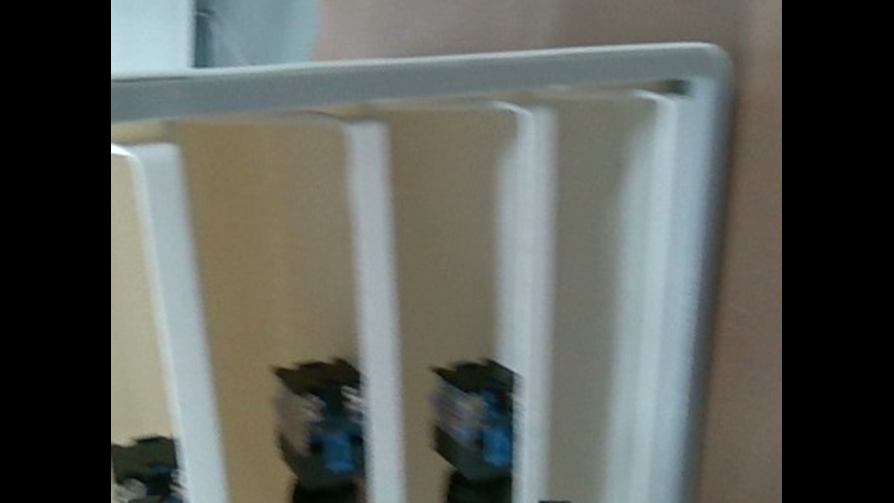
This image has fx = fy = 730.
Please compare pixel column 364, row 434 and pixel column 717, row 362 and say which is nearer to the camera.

Pixel column 364, row 434.

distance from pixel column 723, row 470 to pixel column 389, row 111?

22.1 cm.

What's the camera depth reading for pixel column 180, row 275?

20.3 cm.

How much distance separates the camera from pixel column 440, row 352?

31.2 cm.

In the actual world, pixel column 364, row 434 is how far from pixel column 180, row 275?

10.1 cm.

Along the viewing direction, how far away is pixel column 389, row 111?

23.9 cm.

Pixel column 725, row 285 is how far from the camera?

31.6 cm.

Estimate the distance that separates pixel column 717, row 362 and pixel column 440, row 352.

12.2 cm.

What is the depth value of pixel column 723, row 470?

32.8 cm.

